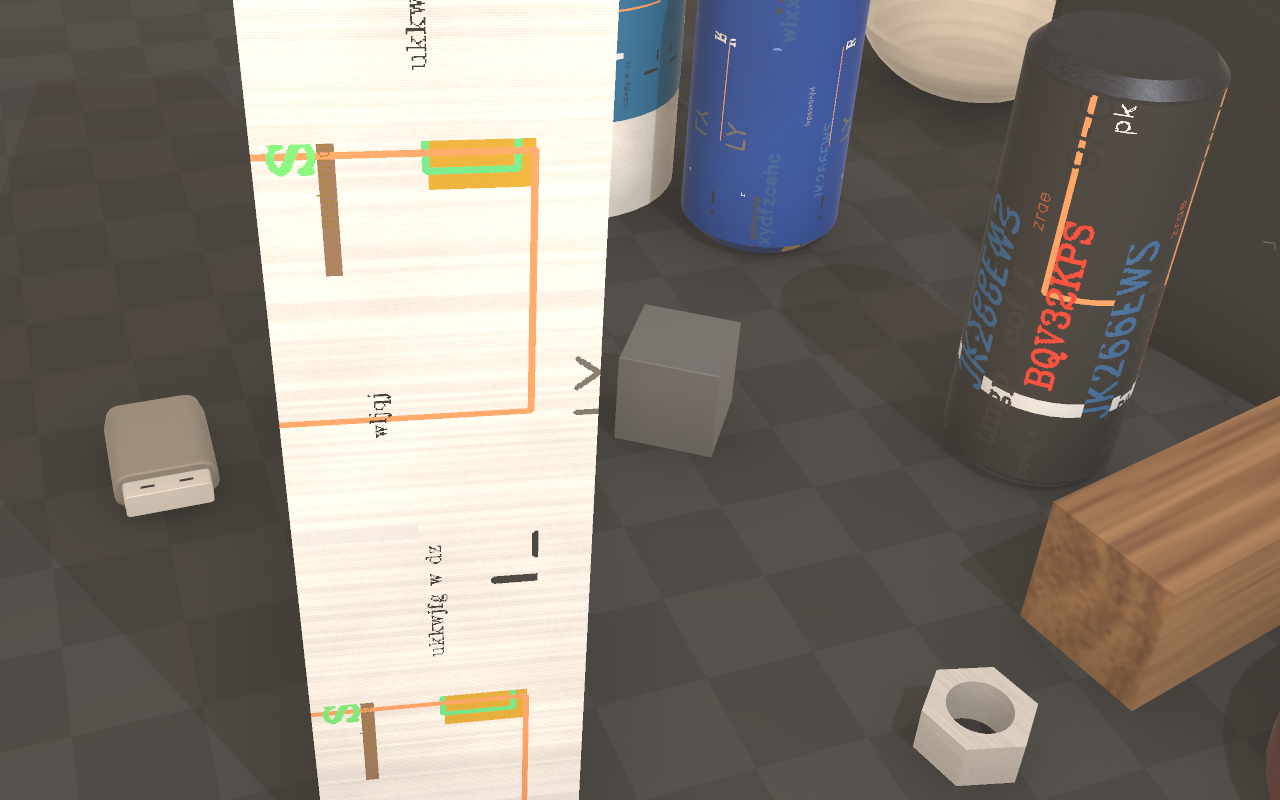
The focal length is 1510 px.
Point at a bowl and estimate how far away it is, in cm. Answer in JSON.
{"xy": [958, 41], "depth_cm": 71.8}
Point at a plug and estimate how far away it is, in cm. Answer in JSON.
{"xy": [160, 455], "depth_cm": 43.0}
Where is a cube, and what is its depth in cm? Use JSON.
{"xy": [676, 380], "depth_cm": 44.9}
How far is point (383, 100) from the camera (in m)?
0.233
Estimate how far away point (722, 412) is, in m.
0.468
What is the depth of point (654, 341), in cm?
45.7
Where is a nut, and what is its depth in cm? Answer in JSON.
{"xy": [985, 707], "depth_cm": 38.0}
